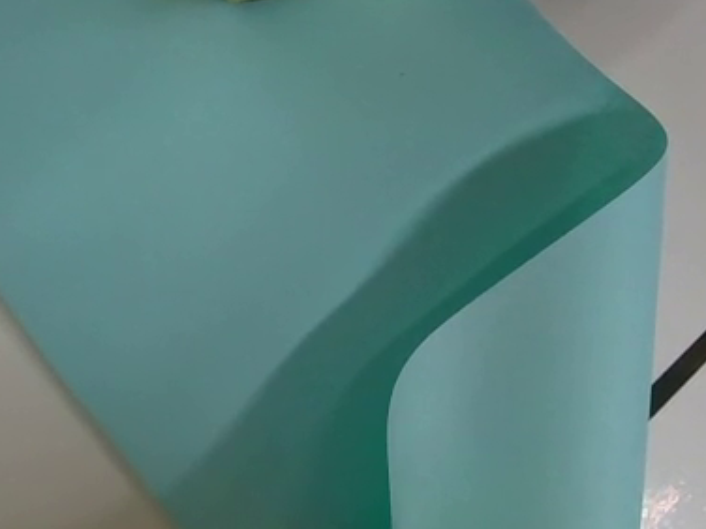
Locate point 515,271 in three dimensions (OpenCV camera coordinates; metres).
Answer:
(0.025, 0.001, 0.113)

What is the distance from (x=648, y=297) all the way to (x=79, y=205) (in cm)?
8.9

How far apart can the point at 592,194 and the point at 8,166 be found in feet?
0.287

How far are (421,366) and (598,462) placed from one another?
31mm

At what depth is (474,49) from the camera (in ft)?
0.407

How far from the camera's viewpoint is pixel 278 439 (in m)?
0.101

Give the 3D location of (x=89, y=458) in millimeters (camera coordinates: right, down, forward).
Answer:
(-34, 25, 97)

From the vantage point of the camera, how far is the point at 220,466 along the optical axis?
9.9cm

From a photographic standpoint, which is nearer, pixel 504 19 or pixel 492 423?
pixel 492 423

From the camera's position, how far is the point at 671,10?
0.138 metres

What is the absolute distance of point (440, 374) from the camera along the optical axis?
0.105 m

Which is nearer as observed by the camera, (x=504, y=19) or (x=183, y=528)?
(x=183, y=528)

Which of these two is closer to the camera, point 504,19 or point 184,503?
point 184,503

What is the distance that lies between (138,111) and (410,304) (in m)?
0.048

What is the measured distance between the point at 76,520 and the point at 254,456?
0.024 metres

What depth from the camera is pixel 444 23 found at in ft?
0.406

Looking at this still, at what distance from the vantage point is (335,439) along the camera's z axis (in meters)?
0.102

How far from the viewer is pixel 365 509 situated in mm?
101

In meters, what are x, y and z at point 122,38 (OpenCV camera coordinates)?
(-0.033, -0.033, 0.111)

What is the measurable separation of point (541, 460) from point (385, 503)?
0.024 metres

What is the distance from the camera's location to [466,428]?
0.342ft
